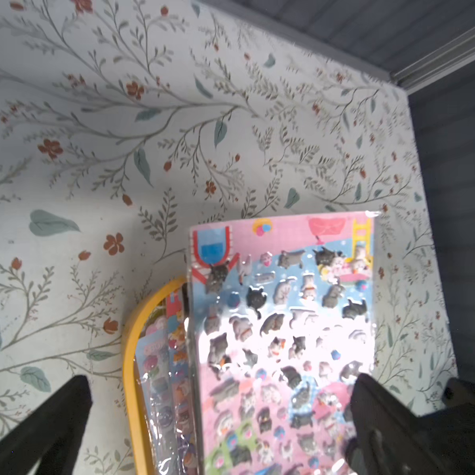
Euclidean distance, fingertips → the top pink-and-blue cat sheet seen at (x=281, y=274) (m)? A rough figure will do.
Answer: The gap is 0.05 m.
